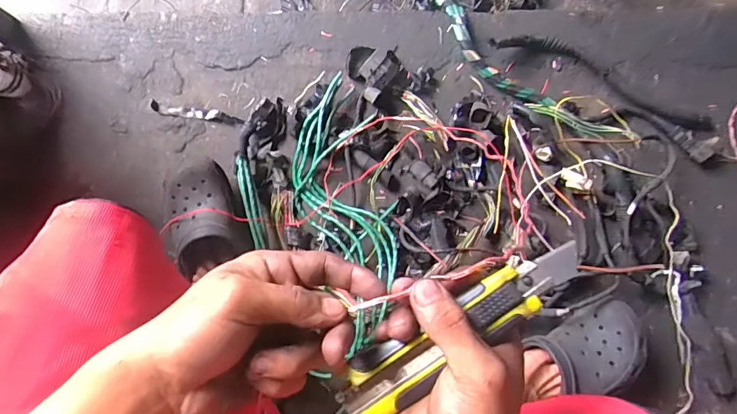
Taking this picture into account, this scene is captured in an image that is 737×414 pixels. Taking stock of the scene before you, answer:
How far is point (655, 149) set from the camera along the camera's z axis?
0.776m

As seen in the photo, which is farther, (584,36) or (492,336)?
(584,36)

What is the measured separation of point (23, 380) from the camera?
25.5 cm

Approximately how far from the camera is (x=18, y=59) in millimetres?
794

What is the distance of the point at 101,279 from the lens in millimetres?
285

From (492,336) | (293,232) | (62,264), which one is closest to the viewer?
(492,336)

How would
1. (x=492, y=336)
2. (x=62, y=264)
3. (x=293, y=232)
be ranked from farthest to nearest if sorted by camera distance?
(x=293, y=232)
(x=62, y=264)
(x=492, y=336)

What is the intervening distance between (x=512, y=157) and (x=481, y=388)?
0.622 m

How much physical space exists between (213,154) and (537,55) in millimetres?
601

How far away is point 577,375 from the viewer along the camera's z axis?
656mm

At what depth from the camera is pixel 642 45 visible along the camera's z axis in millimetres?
788

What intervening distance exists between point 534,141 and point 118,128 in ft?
2.415

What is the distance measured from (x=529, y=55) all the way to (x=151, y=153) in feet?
2.278

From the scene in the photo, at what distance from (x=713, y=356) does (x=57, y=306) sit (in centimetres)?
87.3

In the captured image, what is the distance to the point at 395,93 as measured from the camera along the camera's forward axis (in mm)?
784

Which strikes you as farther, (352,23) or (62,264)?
(352,23)

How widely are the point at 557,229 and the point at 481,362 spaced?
2.143ft

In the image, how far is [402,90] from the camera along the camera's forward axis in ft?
2.545

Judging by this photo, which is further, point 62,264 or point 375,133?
point 375,133

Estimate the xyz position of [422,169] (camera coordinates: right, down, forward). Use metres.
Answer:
(0.091, -0.063, 0.766)

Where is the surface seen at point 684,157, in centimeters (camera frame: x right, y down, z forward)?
(54.6, -8.6, 78.6)

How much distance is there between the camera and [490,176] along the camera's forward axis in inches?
30.47

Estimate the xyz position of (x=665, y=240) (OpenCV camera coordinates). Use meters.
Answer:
(0.489, 0.055, 0.748)
